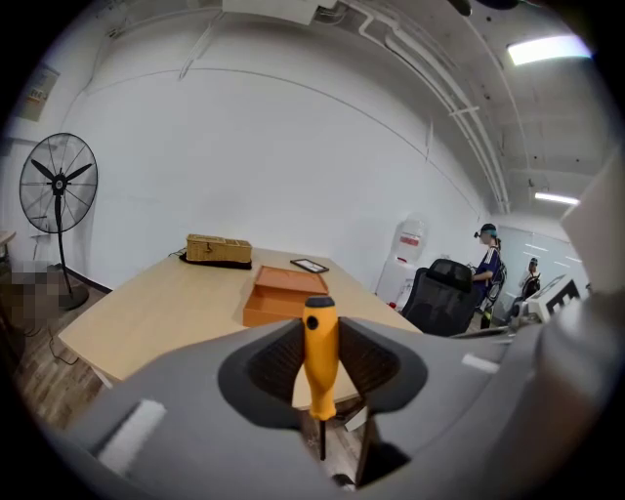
At which pixel can you see an orange box, and how far away, in m? (284,294), 0.458 m
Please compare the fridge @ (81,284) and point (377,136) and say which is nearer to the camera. I don't see a fridge.
Depth of the screwdriver from the viewer? Give it in m. 0.100 m
